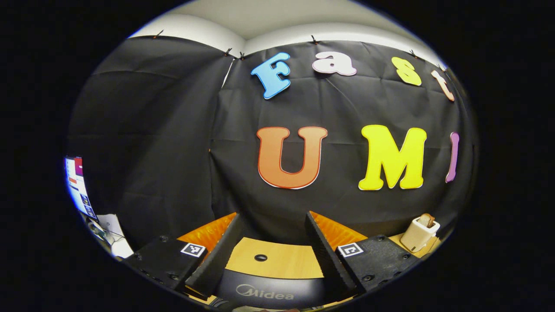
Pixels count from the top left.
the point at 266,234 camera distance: 560 millimeters.
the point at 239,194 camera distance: 582 millimeters.
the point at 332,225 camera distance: 102 millimeters.
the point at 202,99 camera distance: 600 millimeters.
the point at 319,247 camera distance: 83 millimeters.
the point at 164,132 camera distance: 472 millimeters.
